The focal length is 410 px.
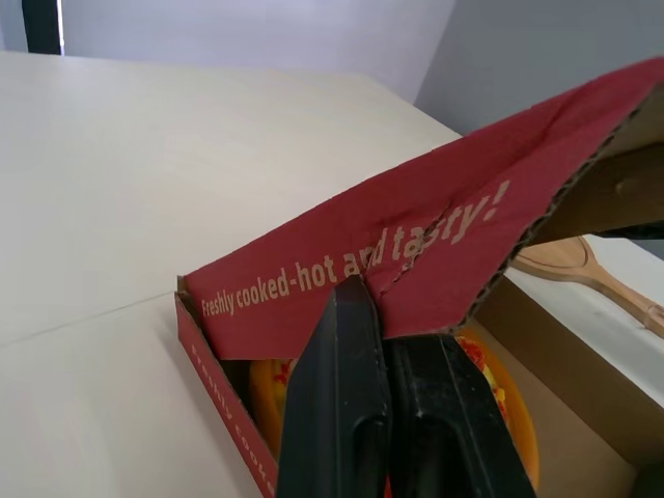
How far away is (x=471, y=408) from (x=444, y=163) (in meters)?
0.045

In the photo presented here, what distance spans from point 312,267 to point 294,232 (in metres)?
0.012

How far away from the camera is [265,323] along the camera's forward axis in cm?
14.8

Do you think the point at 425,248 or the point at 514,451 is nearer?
the point at 514,451

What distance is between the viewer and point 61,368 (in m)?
0.206

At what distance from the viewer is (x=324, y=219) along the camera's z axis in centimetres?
11.4

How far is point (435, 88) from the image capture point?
0.847m

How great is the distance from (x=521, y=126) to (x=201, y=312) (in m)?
0.169

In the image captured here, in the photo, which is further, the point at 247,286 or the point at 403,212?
the point at 247,286

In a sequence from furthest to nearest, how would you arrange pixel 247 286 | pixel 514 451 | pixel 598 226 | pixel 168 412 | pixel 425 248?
pixel 168 412
pixel 247 286
pixel 598 226
pixel 425 248
pixel 514 451

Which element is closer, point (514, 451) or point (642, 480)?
point (514, 451)

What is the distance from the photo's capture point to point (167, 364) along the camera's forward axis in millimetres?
224

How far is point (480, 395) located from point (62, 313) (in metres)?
0.239

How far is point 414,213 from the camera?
0.298 ft

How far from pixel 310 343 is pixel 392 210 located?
0.039m

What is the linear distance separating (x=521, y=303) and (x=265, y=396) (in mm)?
206

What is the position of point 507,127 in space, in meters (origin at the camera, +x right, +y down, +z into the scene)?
(0.030, -0.021, 0.071)

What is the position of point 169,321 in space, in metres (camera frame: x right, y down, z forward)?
(-0.096, 0.041, 0.246)

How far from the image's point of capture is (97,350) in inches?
8.63

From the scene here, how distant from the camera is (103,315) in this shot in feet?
0.773

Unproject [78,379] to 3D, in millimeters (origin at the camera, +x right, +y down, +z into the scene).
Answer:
(-125, 62, 205)

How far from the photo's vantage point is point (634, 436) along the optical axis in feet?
0.887

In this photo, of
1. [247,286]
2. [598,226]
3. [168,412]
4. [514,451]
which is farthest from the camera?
[168,412]
